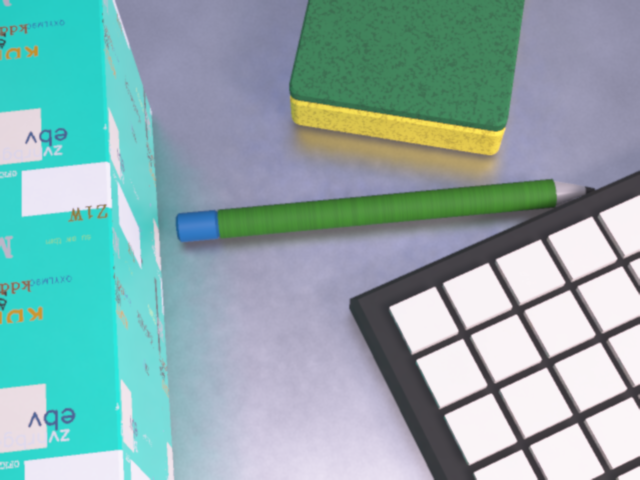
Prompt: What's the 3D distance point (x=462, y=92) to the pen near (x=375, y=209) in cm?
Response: 4.9cm

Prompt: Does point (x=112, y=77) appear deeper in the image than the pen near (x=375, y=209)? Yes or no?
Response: no

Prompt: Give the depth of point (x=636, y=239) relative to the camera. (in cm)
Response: 34.8cm

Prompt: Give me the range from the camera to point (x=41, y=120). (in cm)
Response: 28.5cm

